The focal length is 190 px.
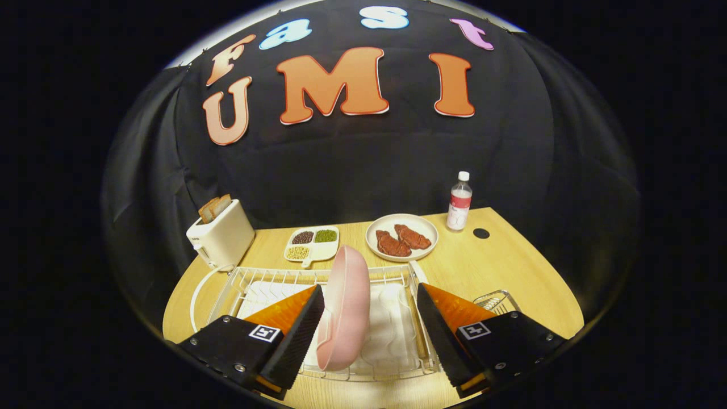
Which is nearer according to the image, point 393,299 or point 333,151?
point 393,299

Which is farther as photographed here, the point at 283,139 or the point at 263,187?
the point at 263,187

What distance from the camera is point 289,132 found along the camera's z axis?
495 mm

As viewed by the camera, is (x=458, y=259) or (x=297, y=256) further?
(x=297, y=256)

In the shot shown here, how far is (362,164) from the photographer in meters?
0.561

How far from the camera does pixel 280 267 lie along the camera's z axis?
406 millimetres

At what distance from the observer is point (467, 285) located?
313 millimetres

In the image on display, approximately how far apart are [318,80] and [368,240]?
0.556m

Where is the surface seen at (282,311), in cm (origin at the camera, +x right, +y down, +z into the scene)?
(-5.6, 7.4, 9.5)

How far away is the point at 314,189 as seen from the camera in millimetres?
603

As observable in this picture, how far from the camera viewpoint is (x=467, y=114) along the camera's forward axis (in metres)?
0.462

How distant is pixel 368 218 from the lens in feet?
2.188

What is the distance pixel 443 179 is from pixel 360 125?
33.7cm

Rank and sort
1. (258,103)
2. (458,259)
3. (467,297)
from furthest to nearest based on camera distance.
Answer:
(258,103) → (458,259) → (467,297)

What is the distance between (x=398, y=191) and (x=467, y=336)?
57.4cm

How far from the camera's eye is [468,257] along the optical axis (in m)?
0.386

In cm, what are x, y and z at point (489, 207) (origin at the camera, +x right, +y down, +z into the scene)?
(50.0, -2.4, 65.0)

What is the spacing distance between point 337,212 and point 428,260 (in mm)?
376

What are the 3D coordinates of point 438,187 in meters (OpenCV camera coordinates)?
(0.239, -0.098, 0.603)

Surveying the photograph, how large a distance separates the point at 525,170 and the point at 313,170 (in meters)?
0.793

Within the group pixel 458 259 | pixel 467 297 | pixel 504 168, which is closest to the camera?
pixel 467 297

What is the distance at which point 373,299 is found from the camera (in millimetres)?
306

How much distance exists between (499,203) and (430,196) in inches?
12.82
